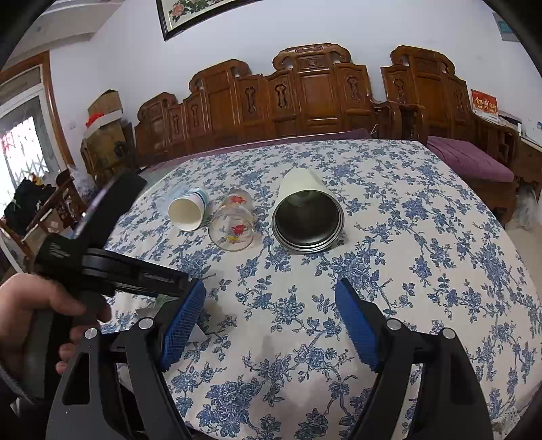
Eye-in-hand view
| depth to pixel (119, 184) | 13.4cm |
| depth to pixel (102, 169) | 141.5cm |
| farther object (pixel (161, 202) | pixel (131, 244)) | pixel (161, 202) |
